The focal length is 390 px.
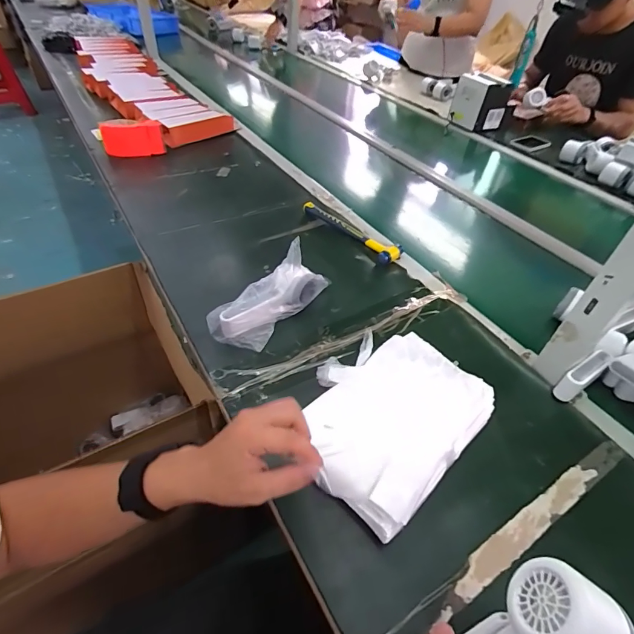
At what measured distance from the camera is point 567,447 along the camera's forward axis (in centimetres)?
48.2

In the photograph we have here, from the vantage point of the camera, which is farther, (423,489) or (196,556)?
(196,556)

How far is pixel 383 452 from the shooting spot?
1.369 ft

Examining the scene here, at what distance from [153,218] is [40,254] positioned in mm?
1522

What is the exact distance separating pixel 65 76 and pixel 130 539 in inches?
56.96

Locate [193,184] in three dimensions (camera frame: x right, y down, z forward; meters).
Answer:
(-0.292, -0.313, 0.915)

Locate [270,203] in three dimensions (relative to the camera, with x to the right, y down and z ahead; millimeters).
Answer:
(-105, -257, 879)

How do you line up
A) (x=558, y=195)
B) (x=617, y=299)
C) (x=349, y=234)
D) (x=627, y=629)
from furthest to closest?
(x=558, y=195) → (x=349, y=234) → (x=617, y=299) → (x=627, y=629)

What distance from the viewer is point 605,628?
0.240 metres

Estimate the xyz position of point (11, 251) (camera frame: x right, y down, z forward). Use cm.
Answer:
(-148.7, -32.0, 189.1)

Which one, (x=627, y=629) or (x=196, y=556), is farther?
(x=196, y=556)

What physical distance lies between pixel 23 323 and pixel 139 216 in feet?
1.056

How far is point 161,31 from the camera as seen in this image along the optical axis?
197.4 centimetres

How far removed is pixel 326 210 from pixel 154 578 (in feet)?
2.475

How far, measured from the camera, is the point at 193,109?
3.636 ft

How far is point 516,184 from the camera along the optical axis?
1.882m

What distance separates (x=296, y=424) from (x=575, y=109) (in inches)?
60.64

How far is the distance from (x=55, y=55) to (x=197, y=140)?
1.025 metres

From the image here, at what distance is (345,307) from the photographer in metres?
0.647

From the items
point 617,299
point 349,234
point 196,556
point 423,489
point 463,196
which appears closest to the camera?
point 423,489

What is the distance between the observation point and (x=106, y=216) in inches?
82.27

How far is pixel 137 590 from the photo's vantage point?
0.623 metres
